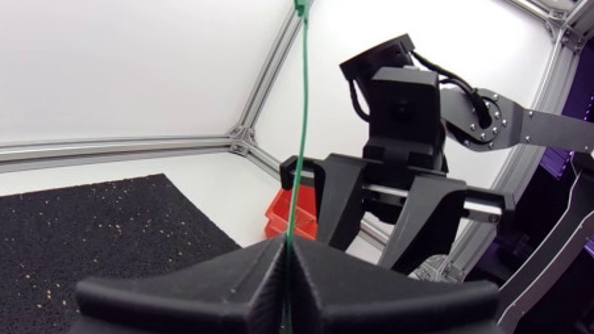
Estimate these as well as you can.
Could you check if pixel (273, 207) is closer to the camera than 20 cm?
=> No
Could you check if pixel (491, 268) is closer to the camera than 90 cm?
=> No
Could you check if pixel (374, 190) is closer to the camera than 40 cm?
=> Yes
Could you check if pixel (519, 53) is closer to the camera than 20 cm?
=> No
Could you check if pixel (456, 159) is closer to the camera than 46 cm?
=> No
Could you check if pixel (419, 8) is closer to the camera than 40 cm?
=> No
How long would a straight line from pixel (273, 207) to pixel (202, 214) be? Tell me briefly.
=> Just about 13.1 cm.
